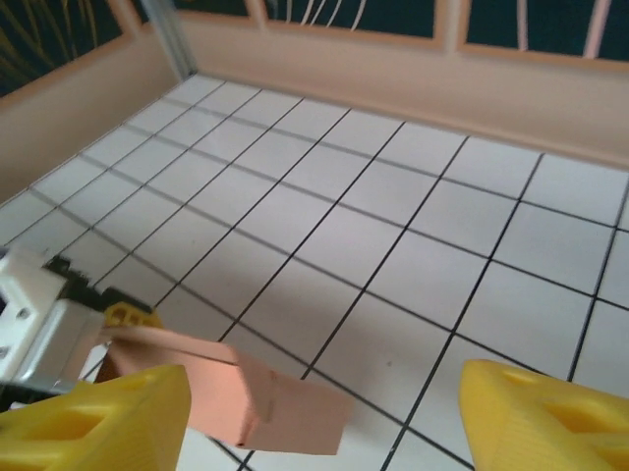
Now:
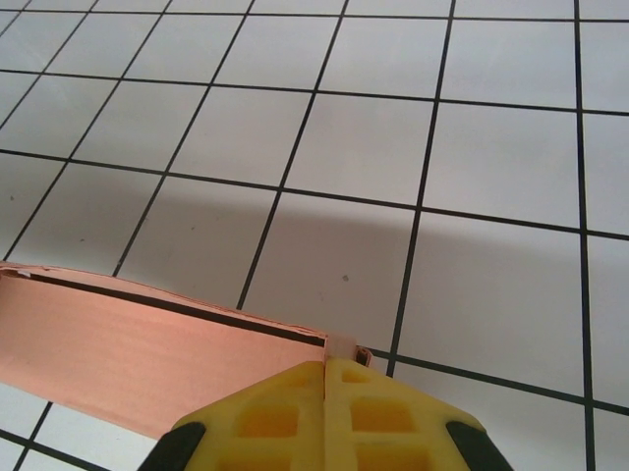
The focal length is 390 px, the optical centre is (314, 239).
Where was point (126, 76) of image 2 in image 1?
[282, 180]
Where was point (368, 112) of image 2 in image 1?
[438, 253]
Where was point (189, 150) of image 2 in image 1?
[310, 245]
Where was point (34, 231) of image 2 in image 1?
[201, 268]
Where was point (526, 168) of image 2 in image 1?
[540, 327]
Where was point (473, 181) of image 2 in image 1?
[497, 325]
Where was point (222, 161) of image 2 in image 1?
[330, 259]
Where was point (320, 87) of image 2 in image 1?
[410, 226]
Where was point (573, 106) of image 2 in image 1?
[591, 292]
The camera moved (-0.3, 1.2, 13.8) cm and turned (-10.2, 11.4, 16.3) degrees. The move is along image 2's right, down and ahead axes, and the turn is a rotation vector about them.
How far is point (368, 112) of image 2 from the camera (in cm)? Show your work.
In image 1: (438, 253)
Lens distortion: small
Without the rotation = (438, 253) rotated by (10.2, -11.4, -16.3) degrees = (348, 161)
Shift in y = 161 - 112 = 49 px
Pixels from centre = 161 - 239 = -78 px
Depth = (focal length * move down - pixels from centre * move ahead) / shift = (390 * 1.2 - (-78) * 13.8) / 49 = (468 - (-1076.4)) / 49 = 1544.4 / 49 = 31.5 cm
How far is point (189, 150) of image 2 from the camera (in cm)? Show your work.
In image 1: (310, 245)
Lens distortion: small
Without the rotation = (310, 245) rotated by (10.2, -11.4, -16.3) degrees = (223, 187)
Shift in y = 187 - 150 = 37 px
Pixels from centre = 187 - 239 = -52 px
Depth = (focal length * move down - pixels from centre * move ahead) / shift = (390 * 1.2 - (-52) * 13.8) / 37 = (468 - (-717.6)) / 37 = 1185.6 / 37 = 32.0 cm
